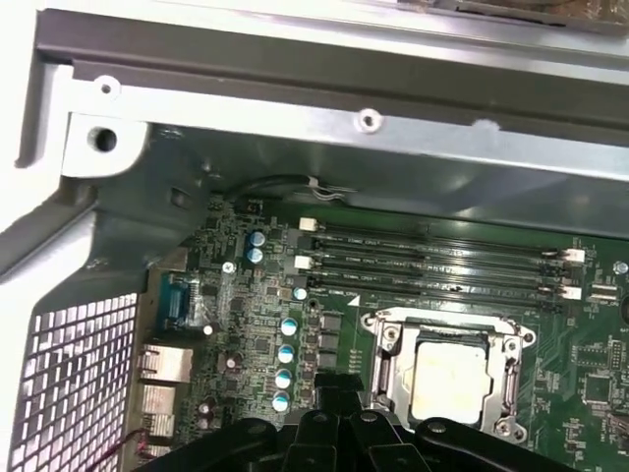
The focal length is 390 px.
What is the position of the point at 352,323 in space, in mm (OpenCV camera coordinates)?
(22, 47, 224)

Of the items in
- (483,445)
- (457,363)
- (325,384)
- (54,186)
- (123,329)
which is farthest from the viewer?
(457,363)

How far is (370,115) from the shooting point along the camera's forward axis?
7.5 centimetres

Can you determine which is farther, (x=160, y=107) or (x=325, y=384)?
(x=325, y=384)

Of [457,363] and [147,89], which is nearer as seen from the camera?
[147,89]

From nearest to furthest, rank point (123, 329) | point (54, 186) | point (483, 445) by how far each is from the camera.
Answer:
point (54, 186) → point (483, 445) → point (123, 329)

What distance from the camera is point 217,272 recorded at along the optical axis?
0.731 ft

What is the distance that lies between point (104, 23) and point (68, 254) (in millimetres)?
48

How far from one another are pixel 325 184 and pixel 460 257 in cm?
9.6

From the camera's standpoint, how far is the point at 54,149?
0.072 metres

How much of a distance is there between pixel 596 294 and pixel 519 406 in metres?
0.081

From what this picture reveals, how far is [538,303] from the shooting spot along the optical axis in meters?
0.225

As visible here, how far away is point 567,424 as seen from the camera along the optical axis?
0.227 metres

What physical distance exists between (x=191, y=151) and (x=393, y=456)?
11.2 cm

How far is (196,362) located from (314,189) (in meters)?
0.119

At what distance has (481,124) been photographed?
76mm

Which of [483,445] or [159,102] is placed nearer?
[159,102]

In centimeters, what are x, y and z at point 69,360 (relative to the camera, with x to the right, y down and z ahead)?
(-8.4, 4.1, 13.2)

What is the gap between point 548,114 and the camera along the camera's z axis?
0.075 metres

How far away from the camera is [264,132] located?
7.4 centimetres

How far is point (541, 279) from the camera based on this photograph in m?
0.225

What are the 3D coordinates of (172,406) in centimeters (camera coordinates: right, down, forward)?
(-7.1, 8.2, 19.2)

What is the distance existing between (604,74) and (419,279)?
0.193 metres
